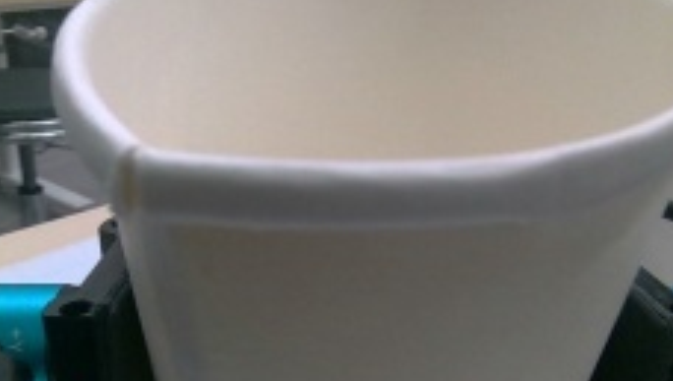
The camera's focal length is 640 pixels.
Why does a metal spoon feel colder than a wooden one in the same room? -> Metal conducts heat away from your hand faster than wood does.
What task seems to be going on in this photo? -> A robot or hand-held gripper seems to be grasping or holding a paper cup.
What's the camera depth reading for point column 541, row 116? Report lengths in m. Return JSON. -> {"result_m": 0.090}
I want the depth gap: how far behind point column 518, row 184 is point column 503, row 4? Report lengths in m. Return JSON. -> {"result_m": 0.045}
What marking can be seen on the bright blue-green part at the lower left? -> It has small, pale lettering on it that looks like a Y with a sign beside it.
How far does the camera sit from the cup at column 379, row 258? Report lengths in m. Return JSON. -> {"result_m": 0.048}
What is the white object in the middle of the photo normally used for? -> Holding drinks
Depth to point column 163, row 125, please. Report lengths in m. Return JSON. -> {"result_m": 0.084}
